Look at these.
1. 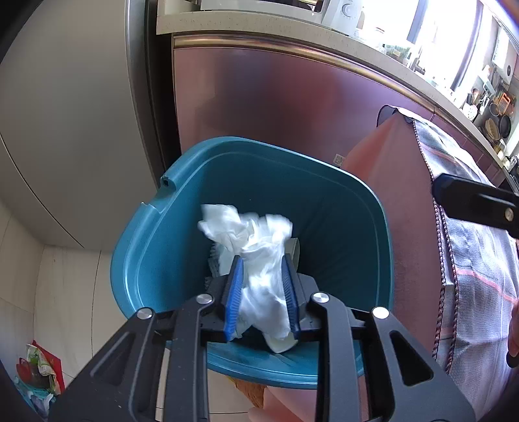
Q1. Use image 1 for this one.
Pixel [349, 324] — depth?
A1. around 2.3 inches

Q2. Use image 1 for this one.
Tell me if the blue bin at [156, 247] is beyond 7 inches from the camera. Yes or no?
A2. no

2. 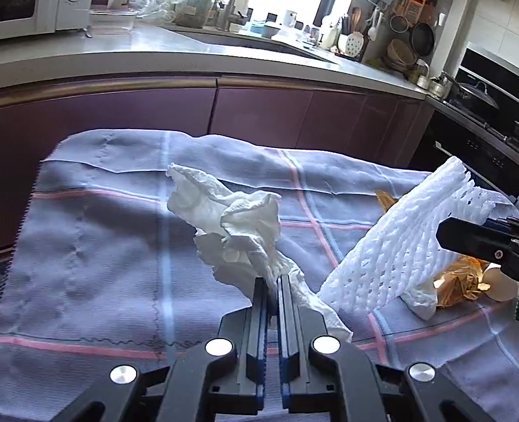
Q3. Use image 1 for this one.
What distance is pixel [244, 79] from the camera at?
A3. around 13.0 inches

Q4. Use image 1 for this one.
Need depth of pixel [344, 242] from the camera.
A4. around 8.3 inches

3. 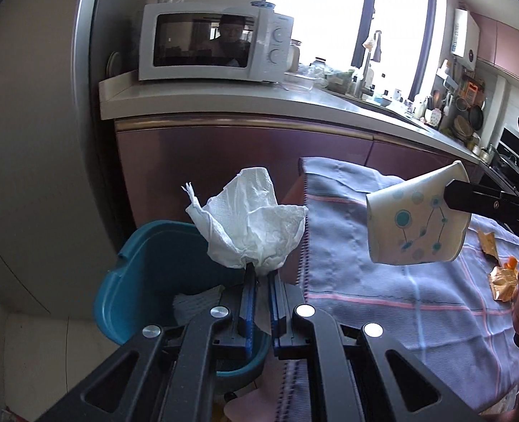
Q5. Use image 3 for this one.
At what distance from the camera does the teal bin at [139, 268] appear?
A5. around 10.3 inches

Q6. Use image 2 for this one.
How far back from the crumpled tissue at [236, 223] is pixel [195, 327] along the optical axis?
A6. around 2.3 inches

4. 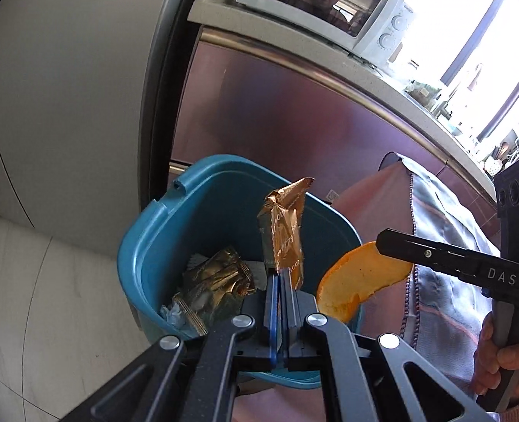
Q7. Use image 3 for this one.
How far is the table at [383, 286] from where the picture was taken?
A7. around 7.6 inches

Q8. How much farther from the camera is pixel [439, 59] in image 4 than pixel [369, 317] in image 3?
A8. 24.0 inches

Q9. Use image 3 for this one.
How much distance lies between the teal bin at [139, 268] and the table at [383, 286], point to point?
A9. around 11.7 inches

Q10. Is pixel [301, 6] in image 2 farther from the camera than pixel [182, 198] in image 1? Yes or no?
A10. yes

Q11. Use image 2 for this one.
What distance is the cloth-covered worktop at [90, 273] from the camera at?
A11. around 7.8 inches

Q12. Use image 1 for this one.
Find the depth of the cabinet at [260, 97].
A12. around 14.4 inches

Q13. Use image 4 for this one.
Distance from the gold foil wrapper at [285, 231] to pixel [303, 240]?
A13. around 5.9 inches

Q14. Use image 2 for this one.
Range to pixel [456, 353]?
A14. around 8.9 inches

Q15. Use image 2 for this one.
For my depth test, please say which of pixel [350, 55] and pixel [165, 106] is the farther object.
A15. pixel [350, 55]

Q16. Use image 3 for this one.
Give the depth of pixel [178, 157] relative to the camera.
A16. around 18.6 inches

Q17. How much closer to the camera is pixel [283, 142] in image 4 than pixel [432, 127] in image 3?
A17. 29.6 inches

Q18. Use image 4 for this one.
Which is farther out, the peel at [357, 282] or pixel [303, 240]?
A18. pixel [303, 240]

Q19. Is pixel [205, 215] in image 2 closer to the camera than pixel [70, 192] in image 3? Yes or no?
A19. yes

